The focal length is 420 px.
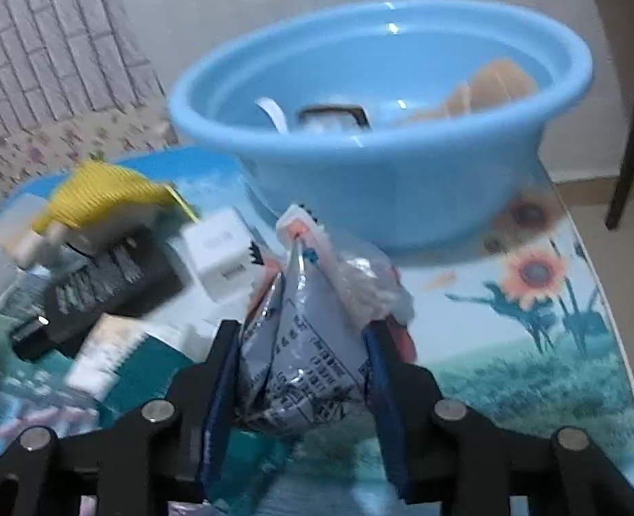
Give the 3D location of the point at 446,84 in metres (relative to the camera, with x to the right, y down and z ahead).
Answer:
(0.105, -0.138, 0.304)

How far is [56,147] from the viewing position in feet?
3.27

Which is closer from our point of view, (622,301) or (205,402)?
(205,402)

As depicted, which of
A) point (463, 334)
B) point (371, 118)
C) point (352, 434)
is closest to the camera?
point (352, 434)

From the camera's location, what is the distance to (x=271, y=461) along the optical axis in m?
0.15

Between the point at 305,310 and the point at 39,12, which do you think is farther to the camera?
the point at 39,12

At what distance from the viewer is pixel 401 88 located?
1.064 feet

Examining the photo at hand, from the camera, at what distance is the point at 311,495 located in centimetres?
14.4

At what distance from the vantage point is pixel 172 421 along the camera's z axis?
0.07m

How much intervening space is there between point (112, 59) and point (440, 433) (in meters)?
1.00

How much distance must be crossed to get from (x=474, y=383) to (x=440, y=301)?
4.8 cm

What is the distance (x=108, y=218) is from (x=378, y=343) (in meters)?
0.20

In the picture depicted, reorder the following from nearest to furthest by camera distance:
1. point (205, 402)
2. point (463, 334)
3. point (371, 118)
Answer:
point (205, 402), point (463, 334), point (371, 118)

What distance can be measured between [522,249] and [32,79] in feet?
3.80

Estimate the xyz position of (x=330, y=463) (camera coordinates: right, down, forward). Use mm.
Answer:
(6, 82, 153)

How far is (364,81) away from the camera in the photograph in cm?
32.9

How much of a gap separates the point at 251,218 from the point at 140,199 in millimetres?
76

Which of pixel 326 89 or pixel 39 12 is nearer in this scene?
pixel 326 89

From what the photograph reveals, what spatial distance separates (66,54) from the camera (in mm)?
786

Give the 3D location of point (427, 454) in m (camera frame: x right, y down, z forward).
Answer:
(0.021, 0.038, 0.072)

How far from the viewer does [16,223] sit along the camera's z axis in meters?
0.32

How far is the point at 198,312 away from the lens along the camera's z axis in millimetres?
226

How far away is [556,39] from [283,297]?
0.734 feet
